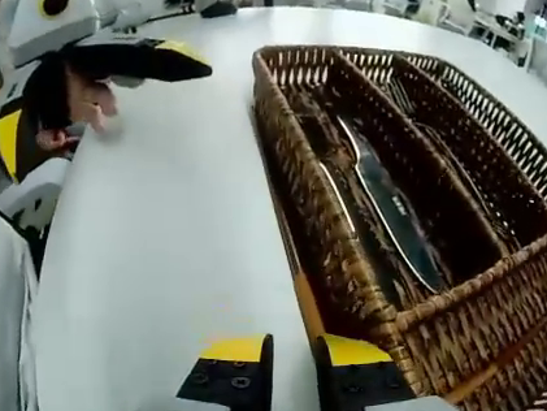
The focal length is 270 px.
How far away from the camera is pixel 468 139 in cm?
19.3

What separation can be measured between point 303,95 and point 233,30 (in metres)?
0.315

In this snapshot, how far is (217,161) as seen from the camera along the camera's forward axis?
20.6cm

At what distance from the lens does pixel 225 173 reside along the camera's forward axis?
0.649 ft

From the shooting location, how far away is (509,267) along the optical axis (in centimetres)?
9.5

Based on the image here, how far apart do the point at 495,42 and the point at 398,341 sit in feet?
12.844

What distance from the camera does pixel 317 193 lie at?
5.00 inches

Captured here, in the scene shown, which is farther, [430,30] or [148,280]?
[430,30]

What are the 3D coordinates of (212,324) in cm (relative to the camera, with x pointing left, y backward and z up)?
(3.2, -13.1, -6.1)

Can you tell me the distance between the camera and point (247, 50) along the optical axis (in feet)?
1.202

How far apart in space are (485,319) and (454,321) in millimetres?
26

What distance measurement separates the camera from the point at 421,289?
0.436 feet

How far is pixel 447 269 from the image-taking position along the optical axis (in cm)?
14.0

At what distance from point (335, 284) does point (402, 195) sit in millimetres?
91

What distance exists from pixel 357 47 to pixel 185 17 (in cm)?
55.1

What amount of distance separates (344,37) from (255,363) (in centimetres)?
52.6

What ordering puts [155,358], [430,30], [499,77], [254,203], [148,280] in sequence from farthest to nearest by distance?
[430,30] → [499,77] → [254,203] → [148,280] → [155,358]

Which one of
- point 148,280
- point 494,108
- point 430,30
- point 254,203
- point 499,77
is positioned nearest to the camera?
point 148,280

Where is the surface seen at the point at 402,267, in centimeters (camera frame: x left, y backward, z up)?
(-7.3, -14.1, -3.5)

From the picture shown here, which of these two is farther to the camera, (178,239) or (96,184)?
(96,184)

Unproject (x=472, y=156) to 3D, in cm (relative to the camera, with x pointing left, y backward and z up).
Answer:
(-17.1, -19.2, 4.5)

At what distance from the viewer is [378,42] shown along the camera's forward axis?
0.430 meters
